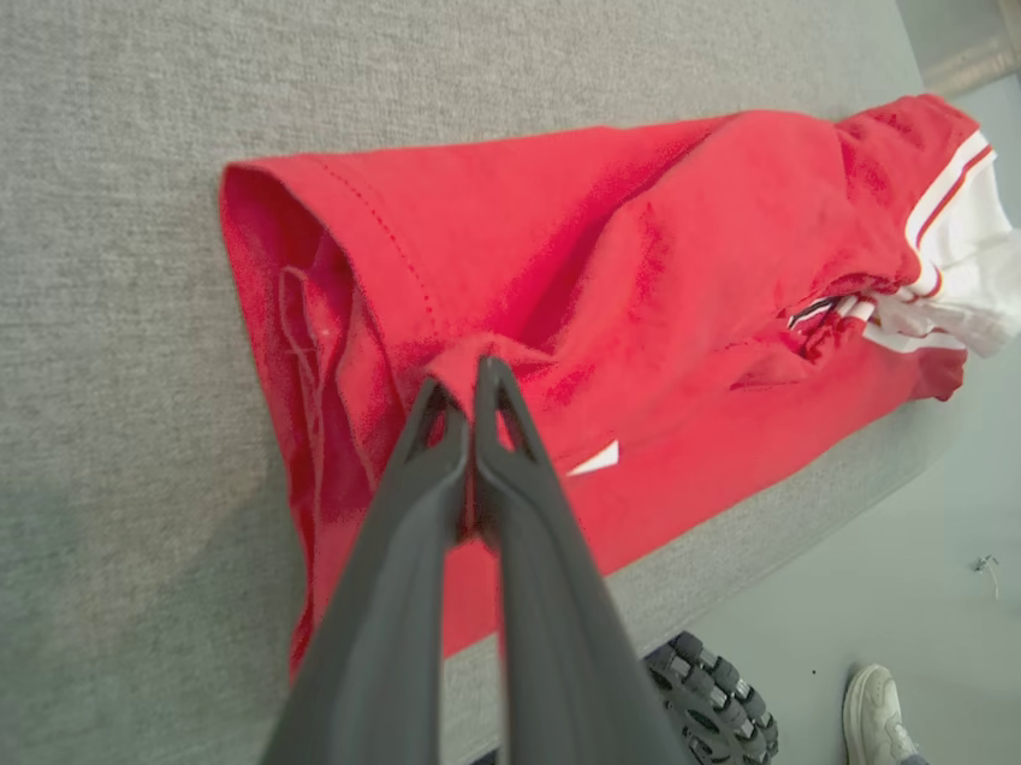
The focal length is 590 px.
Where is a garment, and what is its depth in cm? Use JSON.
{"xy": [735, 277], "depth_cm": 17.5}
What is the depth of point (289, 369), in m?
0.13
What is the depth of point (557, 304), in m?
0.15
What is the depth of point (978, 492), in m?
1.39
